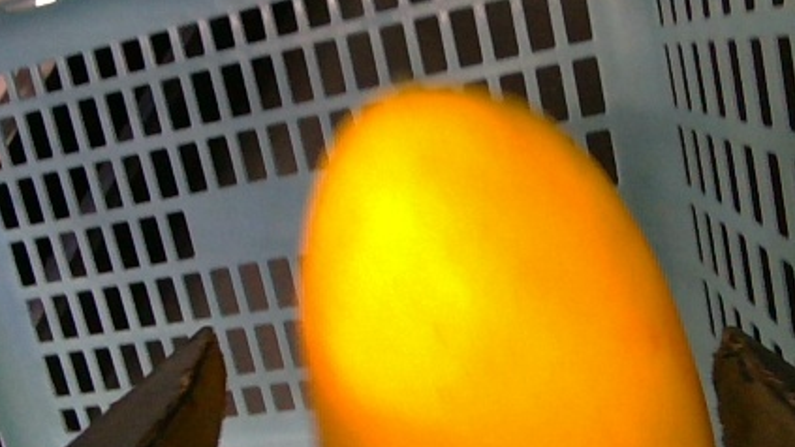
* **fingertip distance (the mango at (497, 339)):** 1.8 centimetres
